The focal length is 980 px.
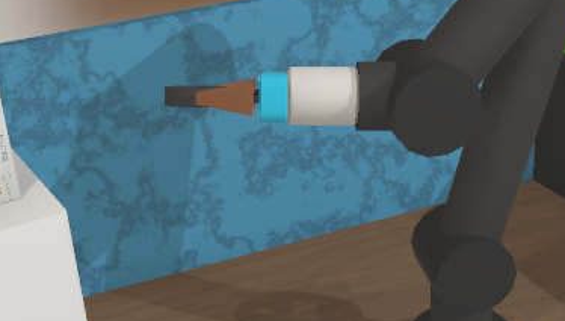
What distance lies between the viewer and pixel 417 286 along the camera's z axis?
137.9cm

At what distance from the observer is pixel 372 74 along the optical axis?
1.014 meters

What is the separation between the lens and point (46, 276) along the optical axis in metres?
0.767

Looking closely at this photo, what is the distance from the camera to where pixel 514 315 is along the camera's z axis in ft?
4.256

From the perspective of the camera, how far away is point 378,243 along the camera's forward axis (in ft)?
4.935
